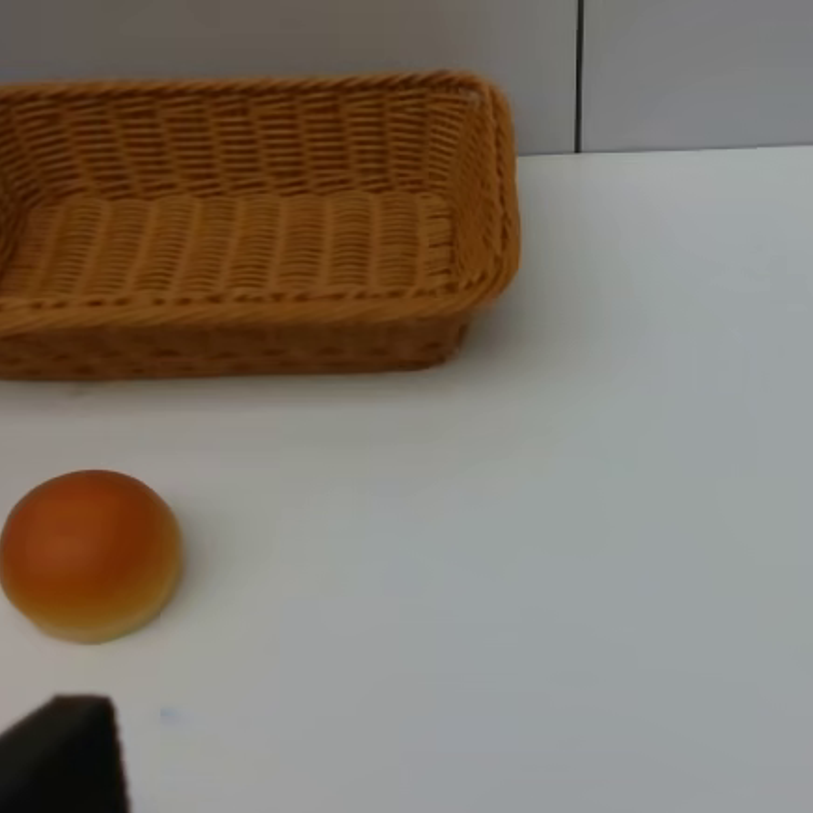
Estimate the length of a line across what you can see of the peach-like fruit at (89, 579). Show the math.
Actual span: about 6.6 cm
Edges: (89, 470), (89, 642)
Apparent span = 642 - 470 = 172 px
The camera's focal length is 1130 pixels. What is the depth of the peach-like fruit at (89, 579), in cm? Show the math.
Distance = focal length * actual span / apparent span = 1130 * 6.6 / 172 = 43.4 cm
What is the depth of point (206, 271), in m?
0.60
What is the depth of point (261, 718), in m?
0.43
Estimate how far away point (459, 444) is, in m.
0.52
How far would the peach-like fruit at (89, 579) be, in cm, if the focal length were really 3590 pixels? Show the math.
Distance = focal length * actual span / apparent span = 3590 * 6.6 / 172 = 137.8 cm
